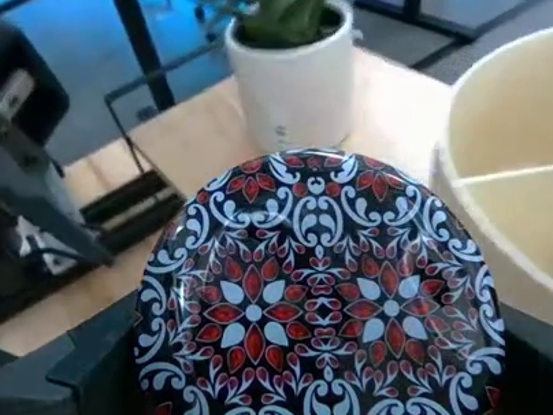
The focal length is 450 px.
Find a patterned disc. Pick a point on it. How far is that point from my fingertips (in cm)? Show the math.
Where the fingertips would meet: at (317, 301), depth ~ 10.9 cm
Patterned disc: at (315, 308), depth ~ 7.3 cm
Forward = object depth - fingertip depth = 7.3 - 10.9 = -3.6 cm
Right of the fingertips ~ -0.4 cm
Down from the fingertips ~ -0.5 cm
Straight-line distance = sqrt(forward**2 + right**2 + down**2) = sqrt((-3.6)**2 + (-0.4)**2 + (-0.5)**2) = 3.7 cm
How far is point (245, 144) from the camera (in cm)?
31.0
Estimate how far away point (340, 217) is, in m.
0.079
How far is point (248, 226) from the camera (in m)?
0.078
